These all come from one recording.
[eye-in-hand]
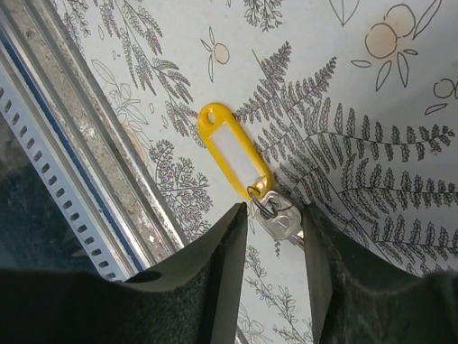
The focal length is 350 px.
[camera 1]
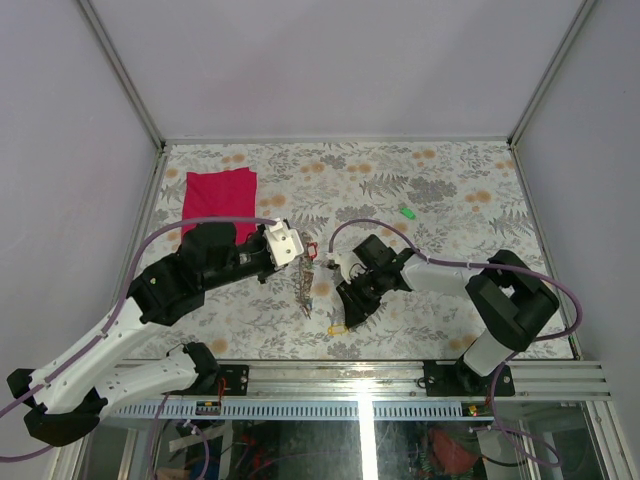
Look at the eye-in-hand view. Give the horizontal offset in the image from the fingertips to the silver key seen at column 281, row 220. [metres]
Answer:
0.003 metres right
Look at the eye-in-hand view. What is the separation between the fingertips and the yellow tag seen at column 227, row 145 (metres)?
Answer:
0.037 metres
